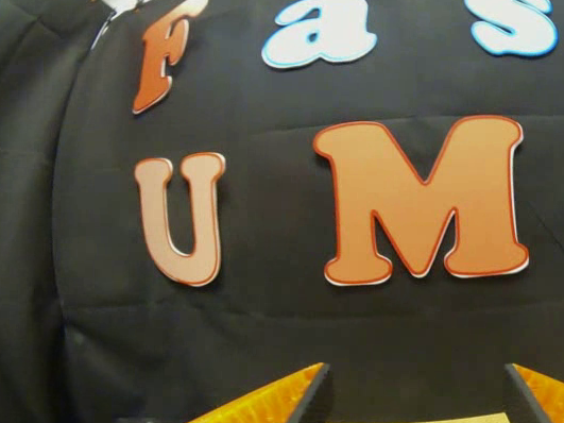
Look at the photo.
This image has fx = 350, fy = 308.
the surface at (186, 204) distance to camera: 73.9 centimetres
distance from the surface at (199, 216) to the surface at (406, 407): 66.4 centimetres
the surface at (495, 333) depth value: 54.1 centimetres
